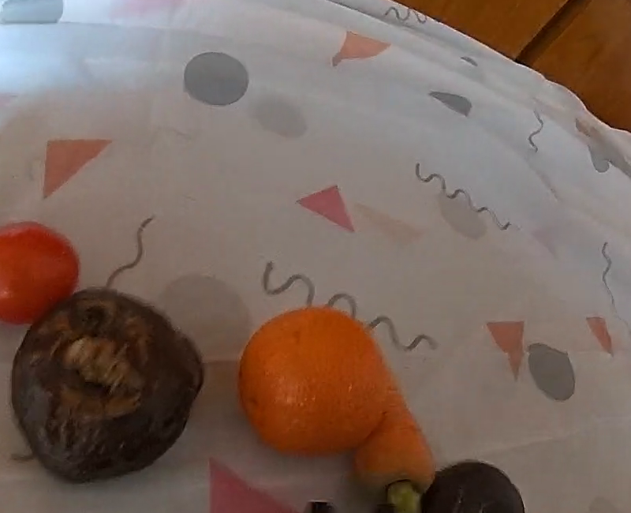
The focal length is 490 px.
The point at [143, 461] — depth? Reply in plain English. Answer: Looks like 9.6 cm.
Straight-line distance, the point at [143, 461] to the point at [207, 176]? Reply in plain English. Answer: Around 11.2 cm.
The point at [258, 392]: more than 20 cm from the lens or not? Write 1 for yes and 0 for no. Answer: 0
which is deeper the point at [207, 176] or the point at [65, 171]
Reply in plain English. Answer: The point at [207, 176], I'd say.
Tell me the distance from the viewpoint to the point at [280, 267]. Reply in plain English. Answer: Estimated at 16.6 cm.
